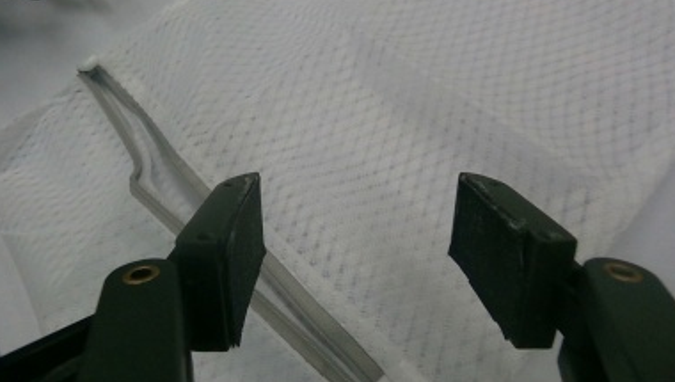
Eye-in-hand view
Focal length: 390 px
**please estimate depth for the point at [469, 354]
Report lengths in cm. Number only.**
13.4

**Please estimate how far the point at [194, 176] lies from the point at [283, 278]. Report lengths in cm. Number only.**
7.3

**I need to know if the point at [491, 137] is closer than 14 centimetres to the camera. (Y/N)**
N

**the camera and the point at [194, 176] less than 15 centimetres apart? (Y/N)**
N

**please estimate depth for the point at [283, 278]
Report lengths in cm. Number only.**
15.9

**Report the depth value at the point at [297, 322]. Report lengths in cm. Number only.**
15.1

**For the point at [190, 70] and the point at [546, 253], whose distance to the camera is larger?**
point at [190, 70]

